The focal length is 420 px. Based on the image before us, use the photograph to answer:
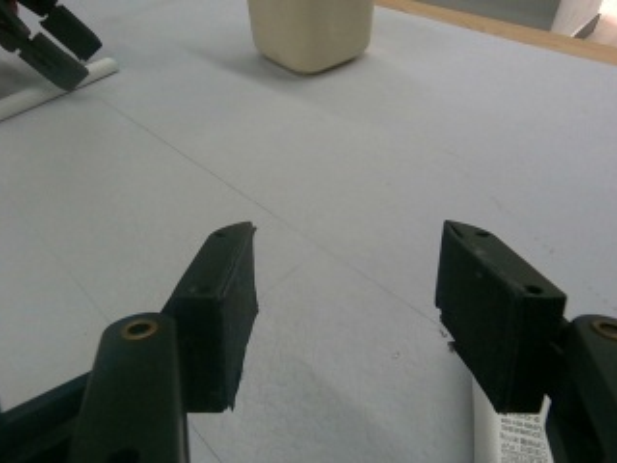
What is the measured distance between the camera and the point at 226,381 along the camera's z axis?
0.075 m

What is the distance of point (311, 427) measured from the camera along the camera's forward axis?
14.3cm

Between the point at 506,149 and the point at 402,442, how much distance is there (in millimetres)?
188

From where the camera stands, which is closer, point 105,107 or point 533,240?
point 533,240

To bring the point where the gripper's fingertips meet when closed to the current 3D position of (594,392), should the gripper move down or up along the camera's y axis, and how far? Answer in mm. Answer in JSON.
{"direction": "down", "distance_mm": 16}

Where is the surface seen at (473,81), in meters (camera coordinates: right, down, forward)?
(0.124, -0.113, 0.314)

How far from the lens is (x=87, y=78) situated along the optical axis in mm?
330

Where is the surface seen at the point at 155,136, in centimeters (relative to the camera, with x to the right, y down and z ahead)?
(-10.1, -6.3, 27.6)

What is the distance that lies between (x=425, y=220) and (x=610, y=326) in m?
0.147

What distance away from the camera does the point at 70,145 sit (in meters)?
0.272

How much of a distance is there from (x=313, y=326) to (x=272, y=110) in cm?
17.6

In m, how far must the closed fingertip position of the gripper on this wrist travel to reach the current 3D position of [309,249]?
0.089

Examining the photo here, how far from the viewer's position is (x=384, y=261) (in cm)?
19.4

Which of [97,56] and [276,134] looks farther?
[97,56]

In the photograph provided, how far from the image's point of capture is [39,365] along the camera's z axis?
163mm

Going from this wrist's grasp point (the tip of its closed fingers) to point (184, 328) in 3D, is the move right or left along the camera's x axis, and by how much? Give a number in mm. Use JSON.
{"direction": "left", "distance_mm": 30}

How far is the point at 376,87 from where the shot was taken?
0.313 meters

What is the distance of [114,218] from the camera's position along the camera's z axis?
0.726 feet

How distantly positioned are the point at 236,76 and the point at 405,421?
0.285 m

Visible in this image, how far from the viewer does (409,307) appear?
176 mm

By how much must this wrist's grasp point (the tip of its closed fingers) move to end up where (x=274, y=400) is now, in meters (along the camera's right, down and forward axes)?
(-0.021, 0.054, 0.038)

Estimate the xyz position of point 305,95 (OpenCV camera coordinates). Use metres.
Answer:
(-0.002, -0.100, 0.309)

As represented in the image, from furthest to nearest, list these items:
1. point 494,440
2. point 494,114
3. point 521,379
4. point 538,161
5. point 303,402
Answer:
point 494,114, point 538,161, point 303,402, point 494,440, point 521,379

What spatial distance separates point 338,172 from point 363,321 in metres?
0.100

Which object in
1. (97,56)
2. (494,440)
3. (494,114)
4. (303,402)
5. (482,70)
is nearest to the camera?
(494,440)

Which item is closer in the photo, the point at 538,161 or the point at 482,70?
the point at 538,161

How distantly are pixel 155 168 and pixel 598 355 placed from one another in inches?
9.43
